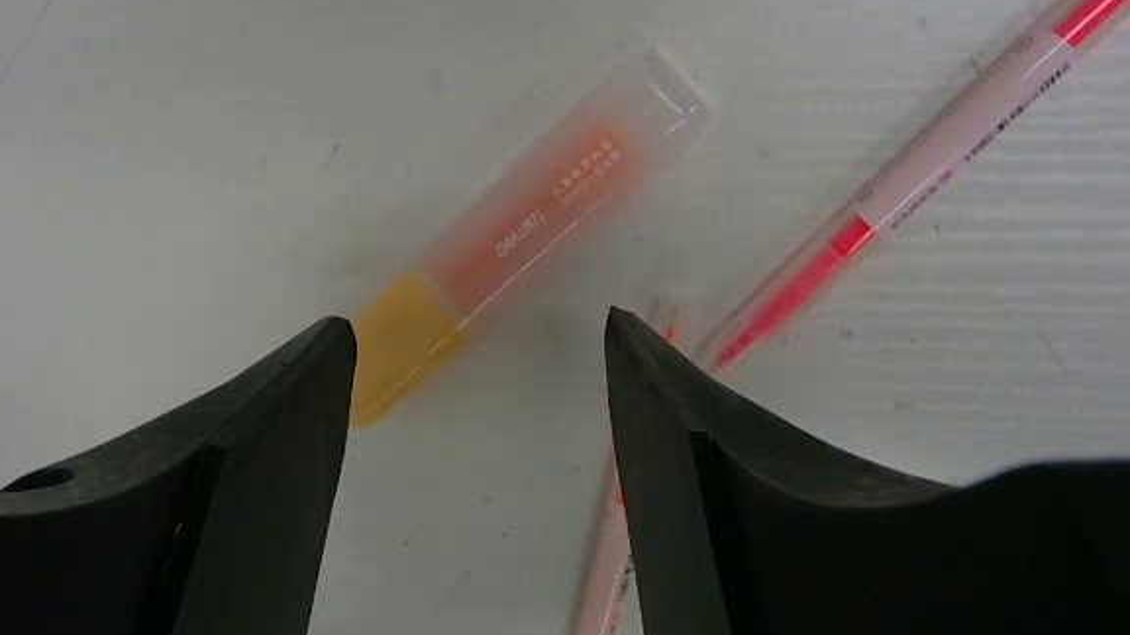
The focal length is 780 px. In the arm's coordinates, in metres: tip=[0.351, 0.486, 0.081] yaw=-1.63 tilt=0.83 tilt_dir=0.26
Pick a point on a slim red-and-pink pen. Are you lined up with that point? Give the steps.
Slim red-and-pink pen: at (1044, 53)
Going straight down, the gripper lands at: (549, 287)
Error right in the picture ≈ 0.105 m
Error up in the picture ≈ 0.053 m
Picture right, in the arm's axes = (cos(yaw), sin(yaw)) = (cos(-1.63), sin(-1.63)) = (-0.059, -0.998)
Picture up, in the arm's axes = (-sin(yaw), cos(yaw)) = (0.998, -0.059)
Move = error right * picture right + error up * picture up = 0.105 * (-0.059, -0.998) + 0.053 * (0.998, -0.059) = (0.047, -0.108) m
Goal = tip + move = (0.351, 0.486) + (0.047, -0.108) = (0.398, 0.378) m
Length of the move = sqrt(0.047^2 + (-0.108)^2) = 0.118 m
Lined up (within 0.02 m)? 0.118 >= 0.02, so no
